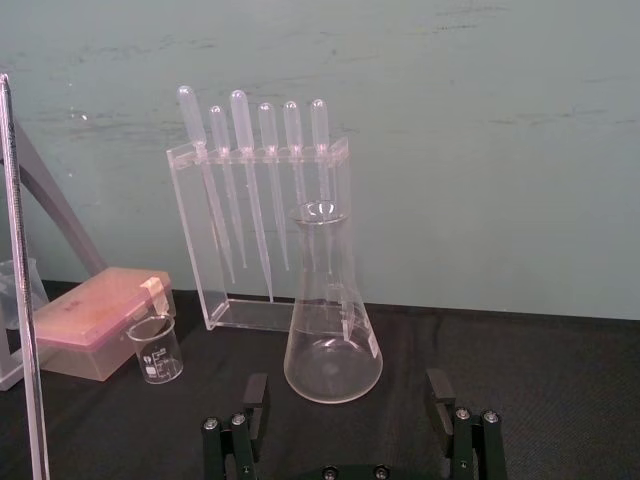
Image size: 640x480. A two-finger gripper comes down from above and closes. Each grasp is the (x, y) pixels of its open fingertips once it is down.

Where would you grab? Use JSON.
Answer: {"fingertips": [[125, 367], [192, 341]]}

